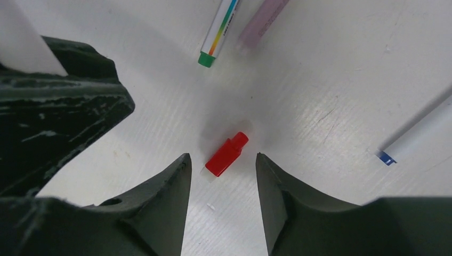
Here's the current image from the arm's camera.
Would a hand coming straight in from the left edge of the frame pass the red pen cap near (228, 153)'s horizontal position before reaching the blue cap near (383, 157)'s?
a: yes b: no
a: yes
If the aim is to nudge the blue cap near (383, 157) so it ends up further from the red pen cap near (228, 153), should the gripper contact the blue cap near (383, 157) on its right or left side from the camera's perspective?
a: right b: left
b: left
